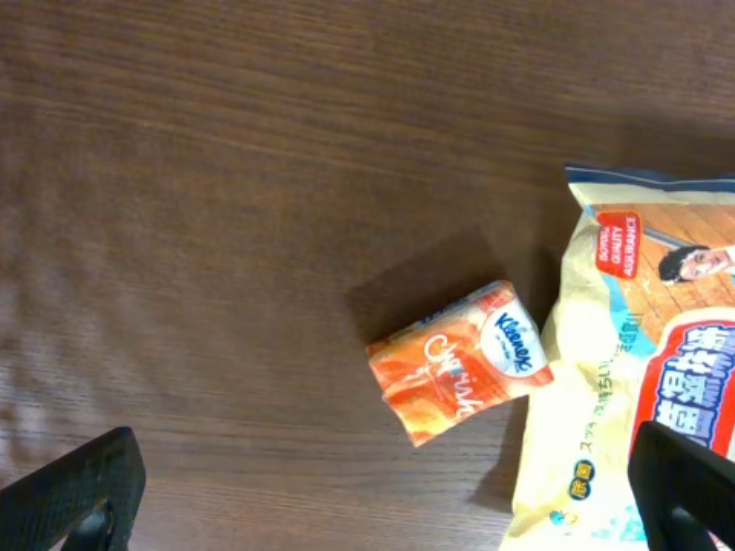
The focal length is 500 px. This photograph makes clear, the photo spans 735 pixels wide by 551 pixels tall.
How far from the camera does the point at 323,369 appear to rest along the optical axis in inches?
10.15

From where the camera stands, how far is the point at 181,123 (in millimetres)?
233

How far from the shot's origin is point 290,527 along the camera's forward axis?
0.276 m

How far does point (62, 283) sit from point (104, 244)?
3.0 centimetres

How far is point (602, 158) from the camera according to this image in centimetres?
23.7

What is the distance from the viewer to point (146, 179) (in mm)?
239

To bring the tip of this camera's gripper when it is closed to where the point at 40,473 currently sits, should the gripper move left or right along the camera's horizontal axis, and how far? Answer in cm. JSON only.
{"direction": "left", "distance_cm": 5.2}

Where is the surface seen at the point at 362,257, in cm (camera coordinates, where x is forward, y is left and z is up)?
(24.6, 0.2, 0.9)

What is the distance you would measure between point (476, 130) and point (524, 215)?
4.7 cm

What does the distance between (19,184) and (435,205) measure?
19.7 centimetres

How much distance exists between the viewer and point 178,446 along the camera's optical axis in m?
0.266

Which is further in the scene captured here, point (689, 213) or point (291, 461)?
point (291, 461)

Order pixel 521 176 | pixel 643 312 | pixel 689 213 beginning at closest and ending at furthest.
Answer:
pixel 689 213
pixel 643 312
pixel 521 176

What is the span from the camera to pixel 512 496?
0.897 feet

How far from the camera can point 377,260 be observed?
0.810 ft

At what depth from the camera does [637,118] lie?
23.3 centimetres

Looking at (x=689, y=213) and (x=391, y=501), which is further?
(x=391, y=501)

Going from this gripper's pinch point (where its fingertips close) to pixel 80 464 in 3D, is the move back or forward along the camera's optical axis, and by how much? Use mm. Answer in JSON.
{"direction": "back", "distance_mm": 17}

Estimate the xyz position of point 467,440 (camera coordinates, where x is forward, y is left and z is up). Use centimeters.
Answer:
(26.6, -5.4, -8.9)

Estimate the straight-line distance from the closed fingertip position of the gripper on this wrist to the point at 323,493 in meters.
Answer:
0.198

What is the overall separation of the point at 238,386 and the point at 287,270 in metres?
0.067

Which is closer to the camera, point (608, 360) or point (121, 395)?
point (608, 360)

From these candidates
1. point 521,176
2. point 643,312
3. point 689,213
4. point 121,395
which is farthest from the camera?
point 121,395

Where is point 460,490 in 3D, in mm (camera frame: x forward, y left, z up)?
(273, -51, -119)

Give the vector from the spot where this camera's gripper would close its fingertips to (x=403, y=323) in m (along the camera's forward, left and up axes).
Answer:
(0.158, -0.015, 0.009)

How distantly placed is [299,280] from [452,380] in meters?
0.088

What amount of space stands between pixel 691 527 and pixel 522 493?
18.8cm
